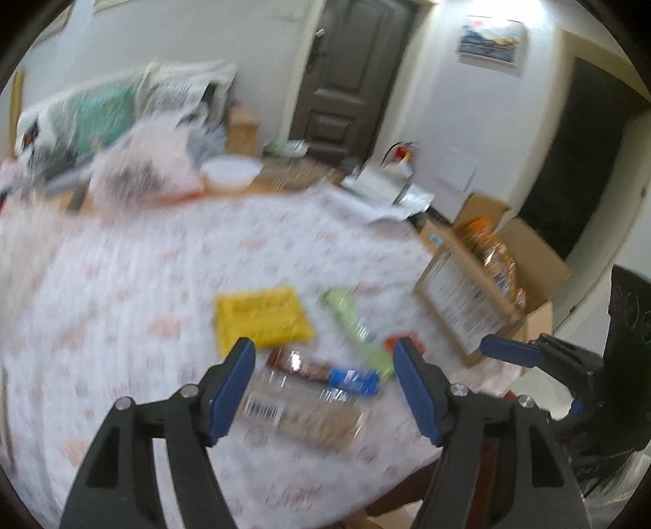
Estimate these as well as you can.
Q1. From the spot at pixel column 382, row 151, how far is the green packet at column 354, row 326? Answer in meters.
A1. 2.206 meters

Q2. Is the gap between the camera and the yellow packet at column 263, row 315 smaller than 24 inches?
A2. yep

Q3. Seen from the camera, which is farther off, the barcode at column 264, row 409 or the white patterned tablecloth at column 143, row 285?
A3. the white patterned tablecloth

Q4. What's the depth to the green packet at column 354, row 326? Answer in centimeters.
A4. 28.7 centimeters

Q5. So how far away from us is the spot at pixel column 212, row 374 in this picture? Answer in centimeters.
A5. 8.5 centimeters

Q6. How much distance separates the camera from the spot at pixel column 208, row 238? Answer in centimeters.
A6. 35.6 centimeters

